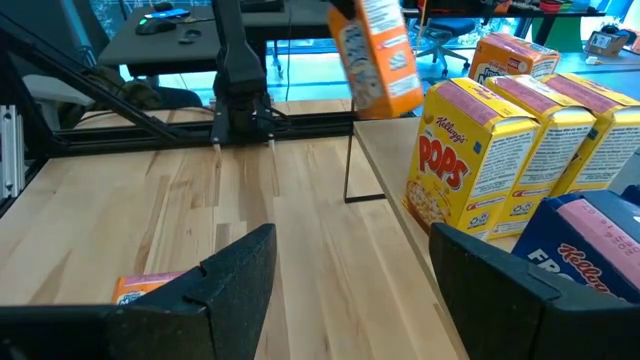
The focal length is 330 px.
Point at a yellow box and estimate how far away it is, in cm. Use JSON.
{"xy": [476, 131], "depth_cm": 21.0}
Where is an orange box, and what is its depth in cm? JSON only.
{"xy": [507, 55], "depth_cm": 33.2}
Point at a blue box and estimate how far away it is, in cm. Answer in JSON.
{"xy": [578, 240], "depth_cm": 13.4}
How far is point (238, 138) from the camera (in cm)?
64.9
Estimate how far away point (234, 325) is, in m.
0.072
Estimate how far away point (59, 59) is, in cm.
52.3
